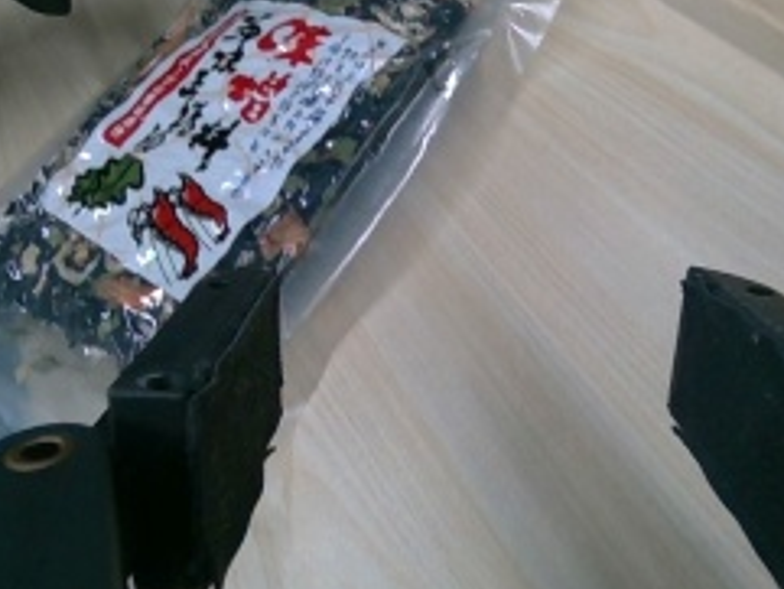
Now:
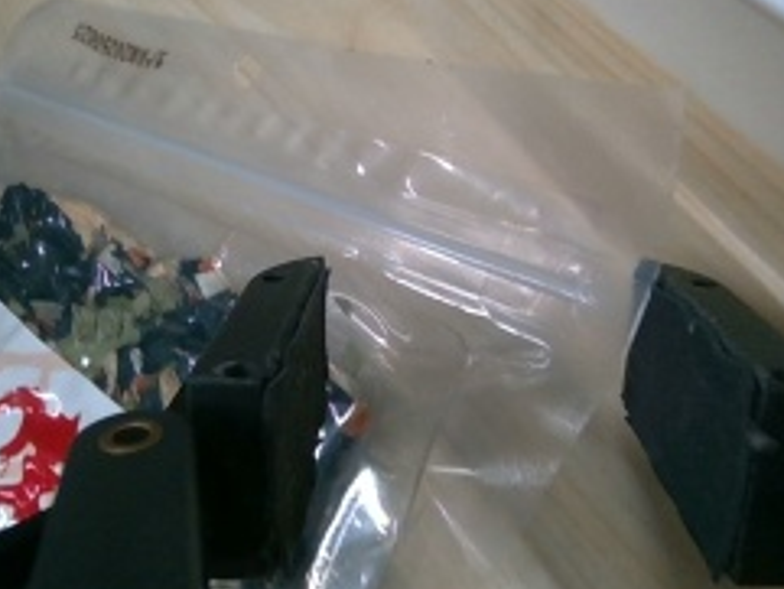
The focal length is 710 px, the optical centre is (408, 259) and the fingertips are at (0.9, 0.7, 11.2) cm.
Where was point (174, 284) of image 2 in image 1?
out of view
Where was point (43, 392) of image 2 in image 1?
[305, 19]
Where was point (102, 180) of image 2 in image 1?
out of view
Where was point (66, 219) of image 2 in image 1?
out of view
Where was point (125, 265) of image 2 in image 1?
out of view
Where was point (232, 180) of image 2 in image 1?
out of view
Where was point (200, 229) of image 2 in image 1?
out of view
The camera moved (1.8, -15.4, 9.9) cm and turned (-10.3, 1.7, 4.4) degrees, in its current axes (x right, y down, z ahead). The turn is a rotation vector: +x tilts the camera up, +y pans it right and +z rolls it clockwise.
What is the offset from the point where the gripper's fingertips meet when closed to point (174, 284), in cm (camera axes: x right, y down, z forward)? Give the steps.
Same point in image 1: out of view, so can't triangulate
Estimated depth ≈ 14.1 cm
Right of the camera = (x - centre x) × depth / focal length = (174 - 408) × 14.1 / 710 = -4.6 cm
Down from the camera = (y - centre y) × depth / focal length = (284 - 259) × 14.1 / 710 = 0.5 cm
Offset = (right, down, depth) - fingertips = (-4.6, 0.5, 14.1) - (0.9, 0.7, 11.2) = (-5.5, -0.2, 2.9) cm
Would the fingertips close on that exact spot? no
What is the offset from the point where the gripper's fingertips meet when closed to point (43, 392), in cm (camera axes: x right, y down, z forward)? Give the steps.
Same point in image 1: (305, 19)
Lens distortion: small
Corrected for the turn = (305, 19) rotated by (10.3, -1.7, -4.4) degrees = (249, -125)
Disparity in y = -125 - 392 = -517 px
Pixels from centre = -125 - 259 = -384 px
Depth = (focal length × move down - pixels from centre × move ahead) / disparity = (710 × (-15.4) - (-384) × 9.9) / (-517) = (-10934 - (-3801.6)) / (-517) = -7132.4 / (-517) = 13.8 cm
Right of the camera = (x - centre x) × depth / focal length = (43 - 408) × 13.8 / 710 = -7.1 cm
Down from the camera = (y - centre y) × depth / focal length = (392 - 259) × 13.8 / 710 = 2.6 cm
Offset = (right, down, depth) - fingertips = (-7.1, 2.6, 13.8) - (0.9, 0.7, 11.2) = (-8.0, 1.9, 2.6) cm
Would the fingertips close on that exact spot? no
